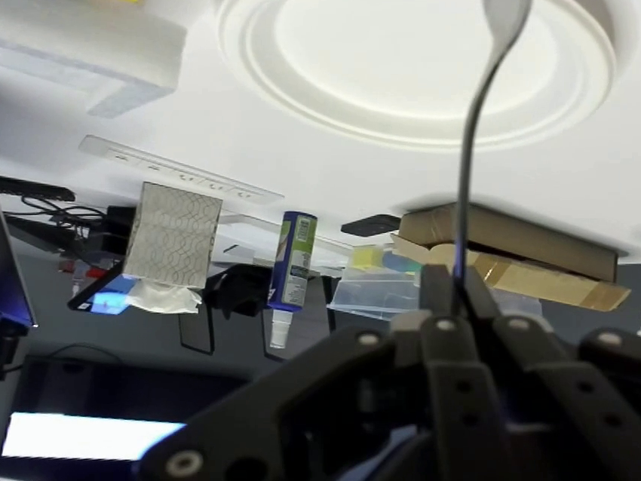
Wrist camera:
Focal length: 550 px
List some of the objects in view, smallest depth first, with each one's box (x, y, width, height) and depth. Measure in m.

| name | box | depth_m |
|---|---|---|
| brown cardboard box | [399, 204, 219, 79] | 0.630 |
| brown cardboard box | [391, 235, 239, 76] | 0.637 |
| white power strip | [79, 136, 205, 68] | 0.674 |
| tissue box | [124, 182, 98, 106] | 0.755 |
| blue cylindrical container | [268, 211, 49, 137] | 0.764 |
| clear plastic container | [328, 266, 214, 54] | 0.927 |

